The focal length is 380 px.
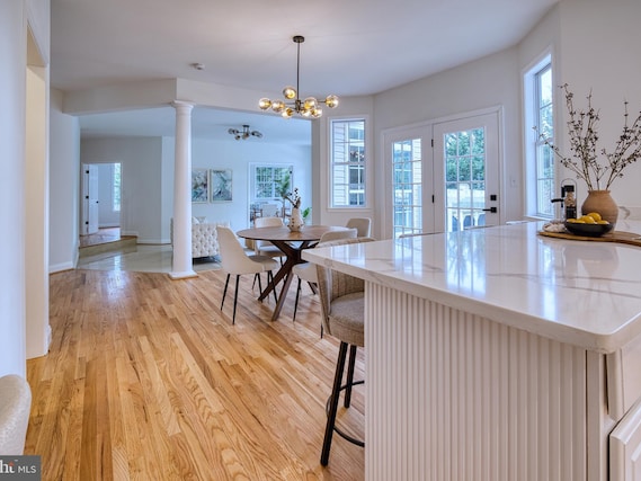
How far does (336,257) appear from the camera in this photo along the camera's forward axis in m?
1.15

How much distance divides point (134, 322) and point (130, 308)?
0.54m

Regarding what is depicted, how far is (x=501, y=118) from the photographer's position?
3.99 meters

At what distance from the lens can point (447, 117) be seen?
4559 mm

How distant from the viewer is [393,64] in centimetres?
441

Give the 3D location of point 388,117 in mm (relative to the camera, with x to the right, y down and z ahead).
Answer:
(961, -1745, 5395)

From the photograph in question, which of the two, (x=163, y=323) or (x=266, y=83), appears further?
(x=266, y=83)

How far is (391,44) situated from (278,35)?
113 cm

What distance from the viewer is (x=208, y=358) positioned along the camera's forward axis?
8.50 feet

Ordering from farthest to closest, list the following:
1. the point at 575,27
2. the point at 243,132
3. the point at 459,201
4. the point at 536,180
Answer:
the point at 243,132 > the point at 459,201 > the point at 536,180 > the point at 575,27

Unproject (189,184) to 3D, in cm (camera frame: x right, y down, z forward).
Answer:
(-181, -78, 529)

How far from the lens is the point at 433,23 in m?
3.38

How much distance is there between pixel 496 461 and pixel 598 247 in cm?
95

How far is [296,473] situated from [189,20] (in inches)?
139

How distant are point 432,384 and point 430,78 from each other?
468 centimetres

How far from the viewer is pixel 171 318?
11.5 ft

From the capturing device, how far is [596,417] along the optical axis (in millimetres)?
593

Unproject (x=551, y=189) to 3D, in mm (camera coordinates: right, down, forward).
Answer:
(2110, -463, 3459)

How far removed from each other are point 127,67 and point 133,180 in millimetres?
5274

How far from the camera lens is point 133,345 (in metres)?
2.85

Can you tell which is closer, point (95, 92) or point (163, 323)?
point (163, 323)

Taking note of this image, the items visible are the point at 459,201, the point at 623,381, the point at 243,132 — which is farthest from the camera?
the point at 243,132

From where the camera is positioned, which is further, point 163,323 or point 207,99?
point 207,99
